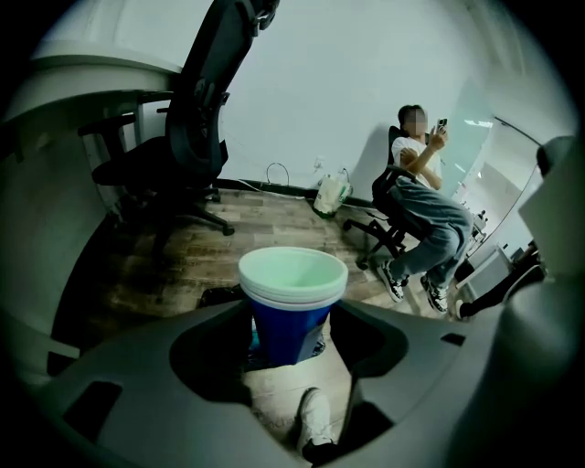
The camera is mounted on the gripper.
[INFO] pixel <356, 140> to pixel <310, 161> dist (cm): 46.3
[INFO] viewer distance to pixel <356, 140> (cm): 102.1
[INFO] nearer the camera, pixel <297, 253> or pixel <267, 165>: pixel <297, 253>
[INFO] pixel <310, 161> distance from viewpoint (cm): 110.5
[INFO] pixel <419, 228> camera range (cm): 60.5
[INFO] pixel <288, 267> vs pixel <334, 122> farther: pixel <334, 122>
